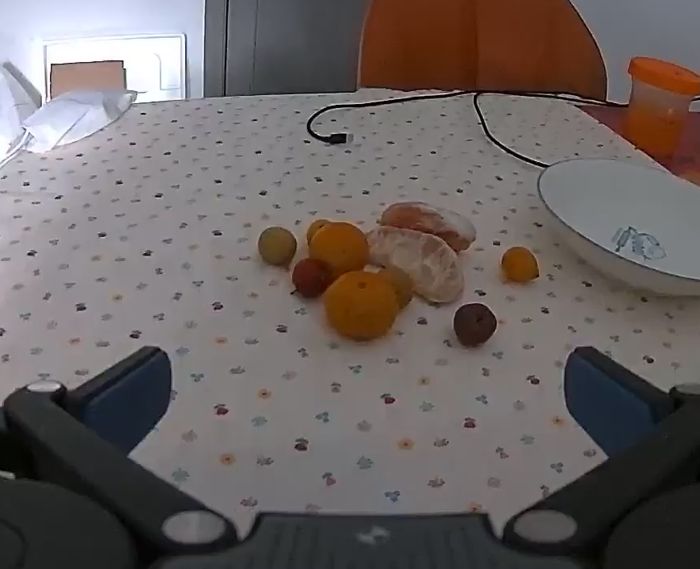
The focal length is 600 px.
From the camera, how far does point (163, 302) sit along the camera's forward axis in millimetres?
367

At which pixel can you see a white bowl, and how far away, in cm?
[650, 228], 48.8 cm

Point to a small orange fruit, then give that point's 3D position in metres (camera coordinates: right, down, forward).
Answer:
[519, 266], at (0.119, -0.011, 0.411)

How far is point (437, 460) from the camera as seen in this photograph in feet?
0.94

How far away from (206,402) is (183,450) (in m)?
0.04

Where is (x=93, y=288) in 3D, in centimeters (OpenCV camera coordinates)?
(-16.9, 0.6, 37.0)

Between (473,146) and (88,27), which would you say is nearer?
(473,146)

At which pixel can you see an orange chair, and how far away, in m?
[479, 31], 0.965 m

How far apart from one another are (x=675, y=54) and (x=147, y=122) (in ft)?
3.59

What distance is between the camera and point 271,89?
6.183 feet

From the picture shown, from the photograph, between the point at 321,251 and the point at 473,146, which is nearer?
the point at 321,251

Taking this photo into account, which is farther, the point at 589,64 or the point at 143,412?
the point at 589,64

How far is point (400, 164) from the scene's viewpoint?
0.56 m

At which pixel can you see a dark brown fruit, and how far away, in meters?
[475,325], 0.350 meters

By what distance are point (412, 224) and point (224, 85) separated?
1.59 metres

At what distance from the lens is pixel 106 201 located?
18.15 inches

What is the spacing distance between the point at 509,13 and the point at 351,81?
1049 mm

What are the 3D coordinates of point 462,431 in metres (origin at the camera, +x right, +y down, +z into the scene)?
(0.058, 0.077, 0.303)

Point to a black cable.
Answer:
(403,100)

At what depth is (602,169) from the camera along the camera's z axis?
20.57 inches

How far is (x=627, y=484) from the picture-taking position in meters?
0.07

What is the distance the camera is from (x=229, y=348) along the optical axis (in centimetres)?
34.1
